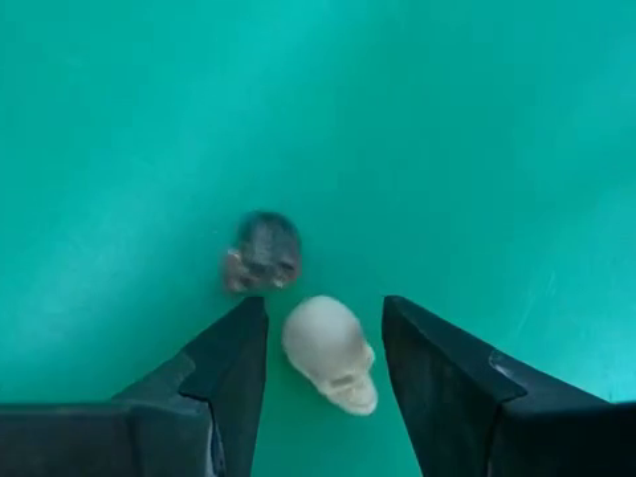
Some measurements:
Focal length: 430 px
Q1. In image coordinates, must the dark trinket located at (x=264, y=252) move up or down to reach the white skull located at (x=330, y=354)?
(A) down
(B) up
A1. A

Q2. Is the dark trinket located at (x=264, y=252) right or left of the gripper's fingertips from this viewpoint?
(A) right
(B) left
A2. B

